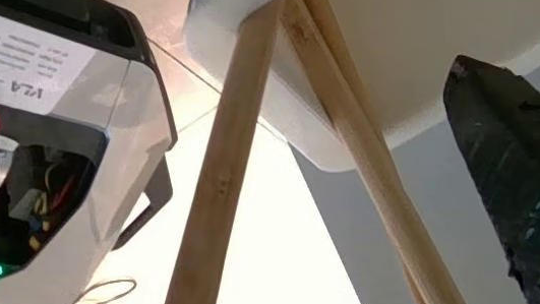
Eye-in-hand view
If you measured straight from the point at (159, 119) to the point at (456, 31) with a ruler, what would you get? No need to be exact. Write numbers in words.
fifty-one centimetres
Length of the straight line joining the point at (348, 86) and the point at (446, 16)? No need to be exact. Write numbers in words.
three centimetres
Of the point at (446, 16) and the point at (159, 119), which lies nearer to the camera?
the point at (446, 16)
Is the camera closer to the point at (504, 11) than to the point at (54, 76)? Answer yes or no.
yes
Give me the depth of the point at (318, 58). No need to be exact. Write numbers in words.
seventeen centimetres
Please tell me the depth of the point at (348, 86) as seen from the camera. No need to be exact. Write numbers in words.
seventeen centimetres
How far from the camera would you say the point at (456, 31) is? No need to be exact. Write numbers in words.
eighteen centimetres
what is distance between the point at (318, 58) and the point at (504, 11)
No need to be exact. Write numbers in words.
five centimetres
